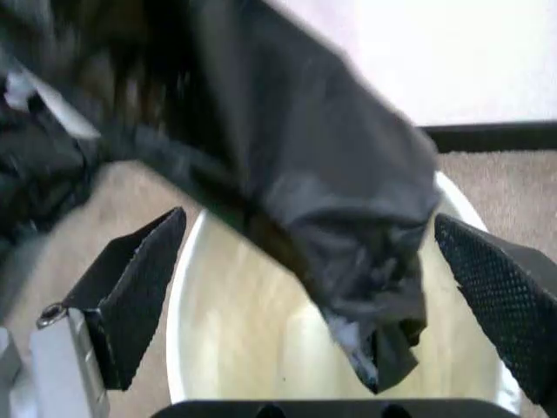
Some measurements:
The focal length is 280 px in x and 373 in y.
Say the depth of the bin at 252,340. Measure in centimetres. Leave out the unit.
34.0
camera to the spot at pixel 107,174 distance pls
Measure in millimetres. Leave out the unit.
774
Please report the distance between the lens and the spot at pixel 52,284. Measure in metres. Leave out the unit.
0.635
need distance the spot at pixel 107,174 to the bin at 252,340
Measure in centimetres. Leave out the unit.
64.5
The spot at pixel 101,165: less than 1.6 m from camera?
yep
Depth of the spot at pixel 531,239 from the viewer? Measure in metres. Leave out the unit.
0.465
